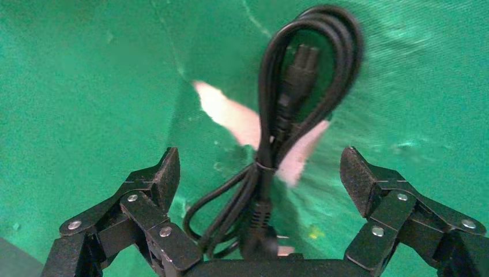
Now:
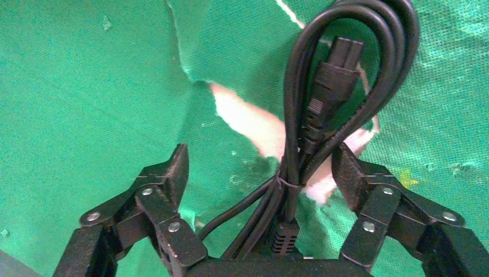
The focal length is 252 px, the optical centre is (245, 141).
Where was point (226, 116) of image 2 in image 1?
[210, 110]
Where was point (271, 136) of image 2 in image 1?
[248, 127]
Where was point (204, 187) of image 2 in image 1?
[193, 175]
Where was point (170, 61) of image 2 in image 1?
[163, 65]
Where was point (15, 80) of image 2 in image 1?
[25, 84]
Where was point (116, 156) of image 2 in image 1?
[114, 149]
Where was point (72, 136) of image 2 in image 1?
[74, 133]
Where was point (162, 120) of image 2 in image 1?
[156, 116]
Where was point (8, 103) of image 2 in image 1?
[18, 104]
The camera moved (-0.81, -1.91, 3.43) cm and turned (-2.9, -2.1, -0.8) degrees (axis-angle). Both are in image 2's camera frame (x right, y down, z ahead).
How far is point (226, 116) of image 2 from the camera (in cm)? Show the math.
Match in image 1: (210, 110)
Lens distortion: small
With the camera's turn undone = (210, 110) rotated by (2.9, 2.1, 0.8) degrees = (220, 97)
Parallax in y = 97 - 116 = -19 px
Pixels from centre = 97 - 141 = -44 px
Depth = (focal length * move down - pixels from centre * move ahead) / parallax = (252 * (-1.91) - (-44) * 3.43) / (-19) = (-481.32 - (-150.92)) / (-19) = -330.4 / (-19) = 17.4 cm
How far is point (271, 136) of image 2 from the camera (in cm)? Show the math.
Match in image 1: (248, 127)
Lens distortion: small
With the camera's turn undone = (248, 127) rotated by (2.9, 2.1, 0.8) degrees = (258, 114)
Parallax in y = 114 - 136 = -22 px
Pixels from centre = 114 - 141 = -27 px
Depth = (focal length * move down - pixels from centre * move ahead) / parallax = (252 * (-1.91) - (-27) * 3.43) / (-22) = (-481.32 - (-92.61)) / (-22) = -388.71 / (-22) = 17.7 cm
